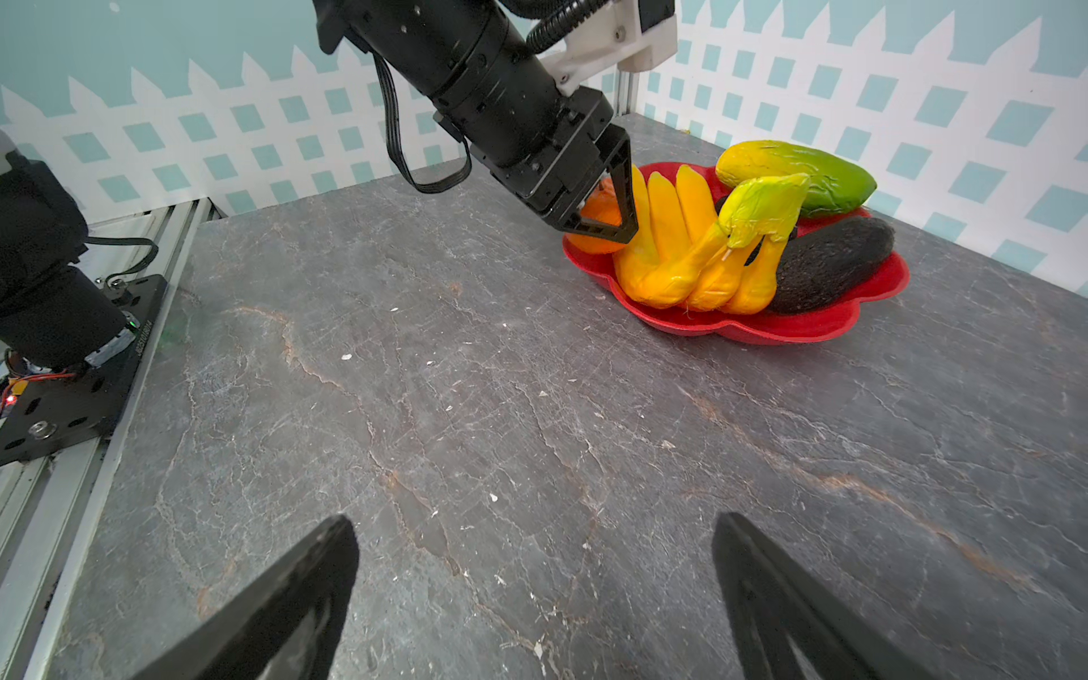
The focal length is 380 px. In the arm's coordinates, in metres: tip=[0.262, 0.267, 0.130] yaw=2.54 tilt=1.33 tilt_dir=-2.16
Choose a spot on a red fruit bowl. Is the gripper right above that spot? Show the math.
Red fruit bowl: pixel (833, 324)
Going straight down, the gripper lands at: (544, 657)
Offset right in the picture: about 0.192 m
Offset up in the picture: about 0.144 m
Picture right, in the arm's axes = (cos(yaw), sin(yaw)) = (cos(2.54), sin(2.54)) = (-0.824, 0.566)
Picture up, in the arm's axes = (-sin(yaw), cos(yaw)) = (-0.566, -0.824)
Move = offset right * picture right + offset up * picture up = 0.192 * (-0.824, 0.566) + 0.144 * (-0.566, -0.824) = (-0.240, -0.010) m
New position = tip + move = (0.262, 0.267) + (-0.240, -0.010) = (0.022, 0.257) m
Distance to move = sqrt((-0.240)^2 + (-0.010)^2) = 0.240 m
Lined up (within 0.02 m)? 0.240 >= 0.02, so no
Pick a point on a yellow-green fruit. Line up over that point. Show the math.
Yellow-green fruit: pixel (840, 187)
Going straight down, the gripper lands at: (544, 657)
Offset right in the picture: about 0.250 m
Offset up in the picture: about 0.256 m
Picture right, in the arm's axes = (cos(yaw), sin(yaw)) = (cos(2.54), sin(2.54)) = (-0.824, 0.566)
Picture up, in the arm's axes = (-sin(yaw), cos(yaw)) = (-0.566, -0.824)
Move = offset right * picture right + offset up * picture up = 0.250 * (-0.824, 0.566) + 0.256 * (-0.566, -0.824) = (-0.351, -0.069) m
New position = tip + move = (0.262, 0.267) + (-0.351, -0.069) = (-0.089, 0.198) m
Distance to move = sqrt((-0.351)^2 + (-0.069)^2) = 0.358 m
Lined up before moving (within 0.02 m)? 0.358 >= 0.02, so no
